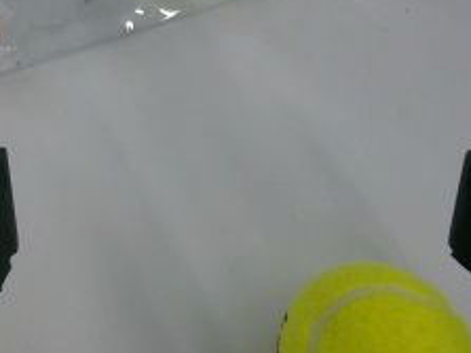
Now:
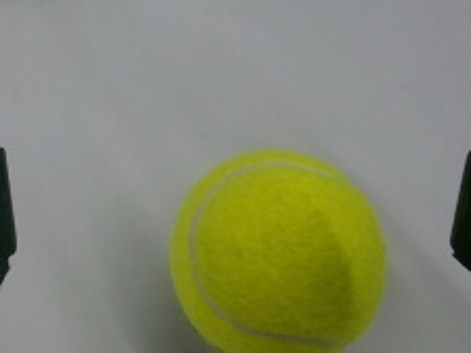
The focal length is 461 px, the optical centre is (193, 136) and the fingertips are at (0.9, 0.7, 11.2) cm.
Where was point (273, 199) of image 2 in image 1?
[392, 328]
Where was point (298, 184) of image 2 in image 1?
[414, 315]
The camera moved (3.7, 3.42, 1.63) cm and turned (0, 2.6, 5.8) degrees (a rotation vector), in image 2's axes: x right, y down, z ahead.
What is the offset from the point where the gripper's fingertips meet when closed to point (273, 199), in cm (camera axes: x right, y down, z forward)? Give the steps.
Match in image 1: (392, 328)
Lens distortion: small
With the camera's turn undone = (392, 328) rotated by (0, -2.6, -5.8) degrees = (386, 305)
Disparity in x = 386 - 273 = 113 px
Pixels from centre = 386 - 193 = 193 px
Depth = (focal length · move right - pixels from centre · move ahead) / disparity = (461 · 3.7 - 193 · 1.63) / 113 = (1705.7 - 314.59) / 113 = 1391.11 / 113 = 12.3 cm
Right of the camera = (x - centre x) · depth / focal length = (273 - 193) · 12.3 / 461 = 2.1 cm
Down from the camera = (y - centre y) · depth / focal length = (199 - 136) · 12.3 / 461 = 1.7 cm
Offset = (right, down, depth) - fingertips = (2.1, 1.7, 12.3) - (0.9, 0.7, 11.2) = (1.2, 1.0, 1.1) cm
Would closing now pinch that exact spot? maybe
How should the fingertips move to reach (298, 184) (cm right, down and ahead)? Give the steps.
Match in image 1: (414, 315)
Lens distortion: small
With the camera's turn undone = (414, 315) rotated by (0, -2.6, -5.8) degrees = (405, 290)
Disparity in x = 405 - 298 = 107 px
Pixels from centre = 405 - 193 = 212 px
Depth = (focal length · move right - pixels from centre · move ahead) / disparity = (461 · 3.7 - 212 · 1.63) / 107 = (1705.7 - 345.56) / 107 = 1360.14 / 107 = 12.7 cm
Right of the camera = (x - centre x) · depth / focal length = (298 - 193) · 12.7 / 461 = 2.9 cm
Down from the camera = (y - centre y) · depth / focal length = (184 - 136) · 12.7 / 461 = 1.3 cm
Offset = (right, down, depth) - fingertips = (2.9, 1.3, 12.7) - (0.9, 0.7, 11.2) = (2.0, 0.6, 1.5) cm
Would closing now pinch that exact spot? maybe
